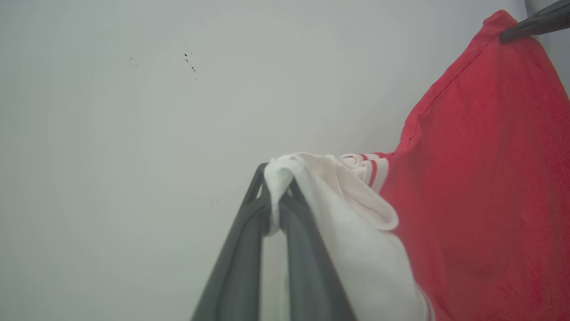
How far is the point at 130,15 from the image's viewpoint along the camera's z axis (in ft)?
1.134

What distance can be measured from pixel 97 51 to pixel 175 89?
5.52 inches

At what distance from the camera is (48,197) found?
1.094 feet

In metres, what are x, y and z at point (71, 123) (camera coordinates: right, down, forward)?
(-0.343, -0.046, 0.333)

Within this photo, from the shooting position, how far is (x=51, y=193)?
1.087 ft

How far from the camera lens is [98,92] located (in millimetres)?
343

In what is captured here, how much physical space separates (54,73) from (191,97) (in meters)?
0.220

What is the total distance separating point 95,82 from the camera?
1.125 ft

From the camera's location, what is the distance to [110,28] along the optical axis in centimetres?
34.4

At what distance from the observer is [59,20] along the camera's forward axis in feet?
1.077

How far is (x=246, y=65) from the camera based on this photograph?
0.380 meters

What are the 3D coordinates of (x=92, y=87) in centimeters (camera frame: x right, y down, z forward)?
(-31.3, -10.7, 34.2)

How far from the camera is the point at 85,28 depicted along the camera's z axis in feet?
1.110

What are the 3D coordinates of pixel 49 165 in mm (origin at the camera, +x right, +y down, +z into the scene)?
(-379, 21, 329)
